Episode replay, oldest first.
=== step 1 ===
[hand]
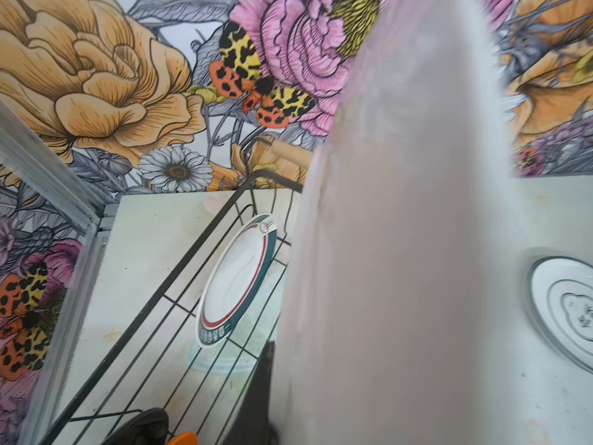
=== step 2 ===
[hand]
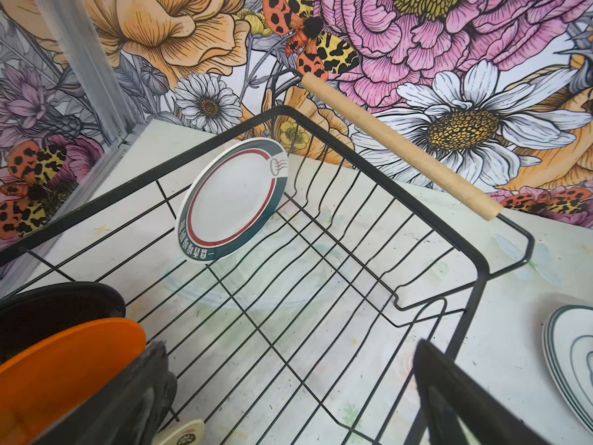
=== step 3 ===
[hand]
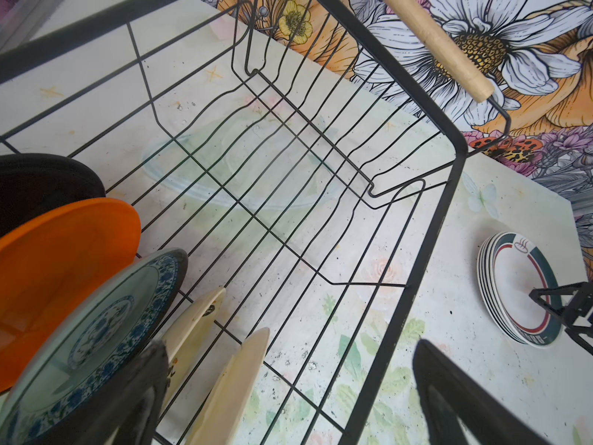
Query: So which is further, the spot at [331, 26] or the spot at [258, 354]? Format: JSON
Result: {"answer": "spot at [331, 26]"}
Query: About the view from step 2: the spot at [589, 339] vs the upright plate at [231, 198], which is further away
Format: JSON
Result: {"answer": "spot at [589, 339]"}
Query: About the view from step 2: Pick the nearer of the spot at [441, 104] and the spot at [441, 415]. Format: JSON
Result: {"answer": "spot at [441, 415]"}
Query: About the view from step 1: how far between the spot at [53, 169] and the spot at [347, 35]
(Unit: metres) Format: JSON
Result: {"answer_m": 0.490}
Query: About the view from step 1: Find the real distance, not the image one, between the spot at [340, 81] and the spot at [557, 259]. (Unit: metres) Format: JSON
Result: {"answer_m": 0.502}
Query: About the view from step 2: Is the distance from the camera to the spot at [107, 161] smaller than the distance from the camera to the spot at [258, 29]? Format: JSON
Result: {"answer": false}
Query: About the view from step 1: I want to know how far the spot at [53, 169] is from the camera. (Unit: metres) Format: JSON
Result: {"answer_m": 0.398}
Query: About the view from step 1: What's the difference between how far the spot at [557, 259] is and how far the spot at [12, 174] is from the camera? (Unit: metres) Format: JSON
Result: {"answer_m": 0.114}
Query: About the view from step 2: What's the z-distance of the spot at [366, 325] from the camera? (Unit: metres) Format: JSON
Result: {"answer_m": 0.363}
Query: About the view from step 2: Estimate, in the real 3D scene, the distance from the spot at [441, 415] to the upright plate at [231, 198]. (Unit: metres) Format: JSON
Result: {"answer_m": 0.286}
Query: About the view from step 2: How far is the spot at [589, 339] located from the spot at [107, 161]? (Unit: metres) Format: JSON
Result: {"answer_m": 0.864}
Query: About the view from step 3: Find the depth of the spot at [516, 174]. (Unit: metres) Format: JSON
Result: {"answer_m": 0.603}
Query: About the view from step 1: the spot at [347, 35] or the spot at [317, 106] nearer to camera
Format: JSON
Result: {"answer": "spot at [347, 35]"}
